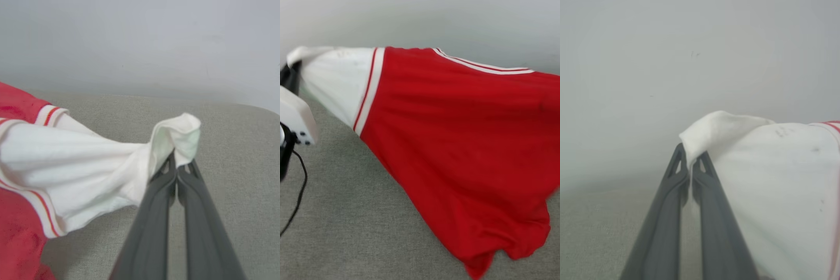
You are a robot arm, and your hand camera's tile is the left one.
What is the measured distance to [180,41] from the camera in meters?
0.450

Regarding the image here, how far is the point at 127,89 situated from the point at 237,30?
343 mm

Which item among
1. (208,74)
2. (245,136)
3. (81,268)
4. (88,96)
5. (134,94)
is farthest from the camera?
(134,94)

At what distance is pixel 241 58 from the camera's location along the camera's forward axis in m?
0.453

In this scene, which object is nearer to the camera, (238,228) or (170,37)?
(238,228)

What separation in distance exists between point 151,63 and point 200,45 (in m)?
0.136

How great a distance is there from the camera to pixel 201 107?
15.82 inches

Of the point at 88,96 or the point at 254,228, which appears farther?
the point at 88,96

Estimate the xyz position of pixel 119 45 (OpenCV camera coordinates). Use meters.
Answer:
(-0.051, -0.237, 0.486)

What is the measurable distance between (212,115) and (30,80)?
1.821ft

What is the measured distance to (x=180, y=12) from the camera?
398 mm

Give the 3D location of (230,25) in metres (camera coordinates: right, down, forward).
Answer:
(0.202, -0.261, 0.395)

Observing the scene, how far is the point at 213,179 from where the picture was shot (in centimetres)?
29.9

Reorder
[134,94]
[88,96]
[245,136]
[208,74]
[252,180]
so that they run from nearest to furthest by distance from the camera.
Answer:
1. [252,180]
2. [245,136]
3. [88,96]
4. [208,74]
5. [134,94]

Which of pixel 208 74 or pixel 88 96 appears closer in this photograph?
pixel 88 96

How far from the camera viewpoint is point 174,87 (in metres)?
0.567

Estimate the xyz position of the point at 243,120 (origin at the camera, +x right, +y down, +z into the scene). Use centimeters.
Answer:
(21.9, -4.2, 37.2)

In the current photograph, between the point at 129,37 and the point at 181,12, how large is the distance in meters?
0.134

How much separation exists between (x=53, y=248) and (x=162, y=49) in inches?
18.02

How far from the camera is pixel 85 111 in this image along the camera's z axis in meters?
0.402

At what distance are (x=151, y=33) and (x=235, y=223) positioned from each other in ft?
1.426

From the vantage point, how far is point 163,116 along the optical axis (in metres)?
0.383

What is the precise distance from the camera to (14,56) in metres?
0.563
